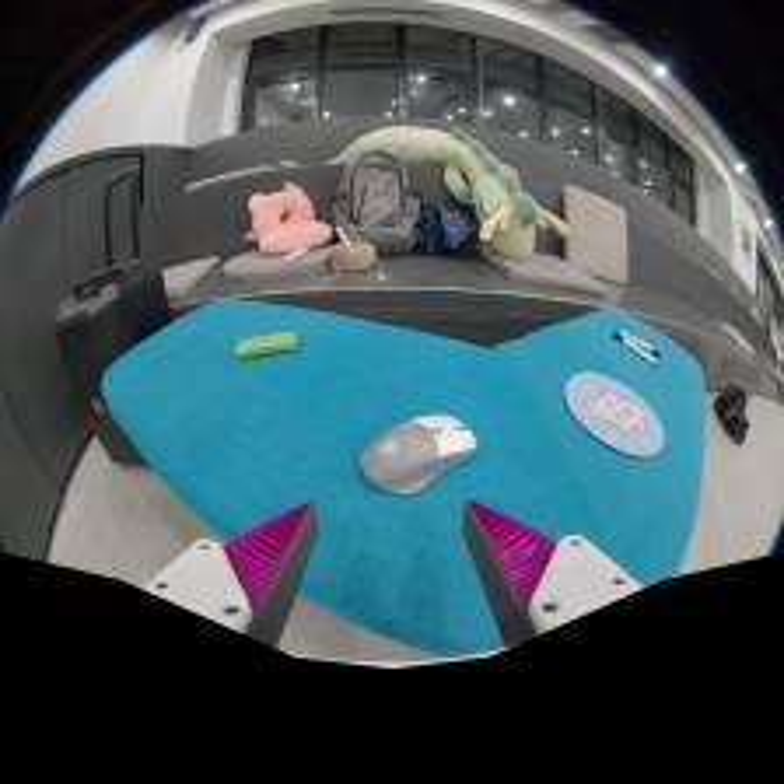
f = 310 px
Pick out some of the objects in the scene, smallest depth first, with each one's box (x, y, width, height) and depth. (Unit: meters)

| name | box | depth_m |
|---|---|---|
| gray computer mouse | [360, 416, 116, 78] | 0.286 |
| round blue coaster | [564, 371, 101, 87] | 0.394 |
| green rectangular object | [234, 332, 64, 28] | 0.476 |
| gray cushion | [161, 256, 59, 45] | 0.802 |
| beige pouch | [332, 242, 46, 31] | 0.896 |
| gray cushion | [224, 245, 108, 35] | 0.902 |
| green dinosaur plush toy | [332, 126, 235, 133] | 0.910 |
| gray cushion | [480, 245, 126, 53] | 0.984 |
| gray backpack | [332, 150, 88, 106] | 0.986 |
| pink neck pillow | [245, 182, 87, 70] | 1.049 |
| dark blue bag | [413, 200, 67, 56] | 1.067 |
| gray cushion | [564, 186, 62, 98] | 1.157 |

